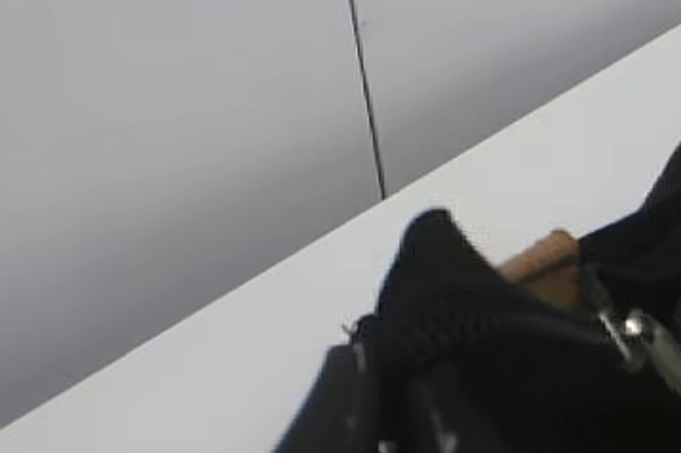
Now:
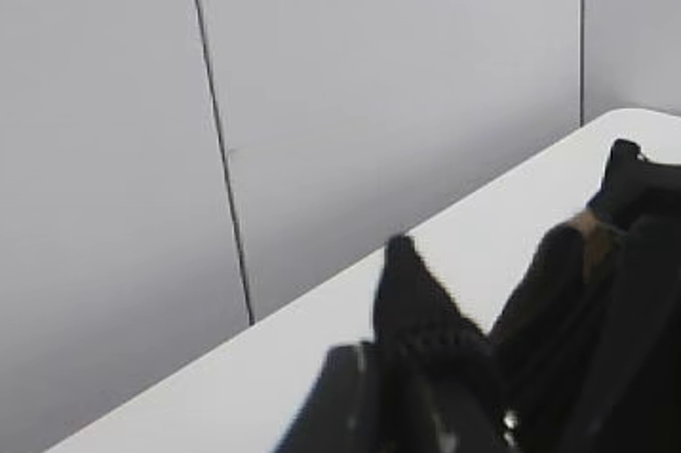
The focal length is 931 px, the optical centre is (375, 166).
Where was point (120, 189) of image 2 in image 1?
[256, 60]
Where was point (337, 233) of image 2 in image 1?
[467, 110]
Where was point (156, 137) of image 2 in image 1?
[290, 8]
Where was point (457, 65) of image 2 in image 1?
out of view
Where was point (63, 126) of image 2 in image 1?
out of view
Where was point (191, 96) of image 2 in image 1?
out of view
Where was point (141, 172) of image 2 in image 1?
[276, 43]
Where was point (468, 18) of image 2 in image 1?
out of view
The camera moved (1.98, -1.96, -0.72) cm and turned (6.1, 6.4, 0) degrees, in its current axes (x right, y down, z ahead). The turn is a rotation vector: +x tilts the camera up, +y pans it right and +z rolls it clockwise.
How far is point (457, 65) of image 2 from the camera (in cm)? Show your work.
In image 1: out of view, so can't triangulate
Estimated depth ≈ 78.5 cm
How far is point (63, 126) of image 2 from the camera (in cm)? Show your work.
In image 1: out of view, so can't triangulate
Estimated depth ≈ 55.2 cm
